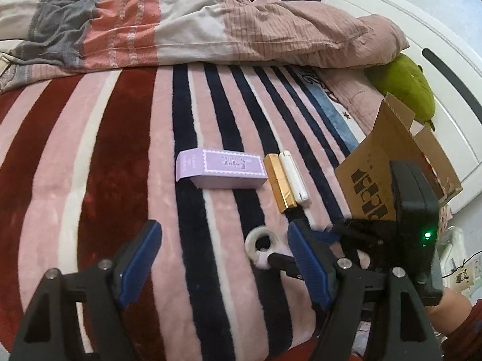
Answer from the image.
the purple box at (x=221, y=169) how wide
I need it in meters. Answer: 0.047
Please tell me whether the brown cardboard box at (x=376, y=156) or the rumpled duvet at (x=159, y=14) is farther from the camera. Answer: rumpled duvet
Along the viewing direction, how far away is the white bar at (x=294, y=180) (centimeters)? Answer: 25.9
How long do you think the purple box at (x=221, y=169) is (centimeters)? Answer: 11.1
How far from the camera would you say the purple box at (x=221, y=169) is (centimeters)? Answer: 23.3
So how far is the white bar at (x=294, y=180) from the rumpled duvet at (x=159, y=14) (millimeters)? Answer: 415
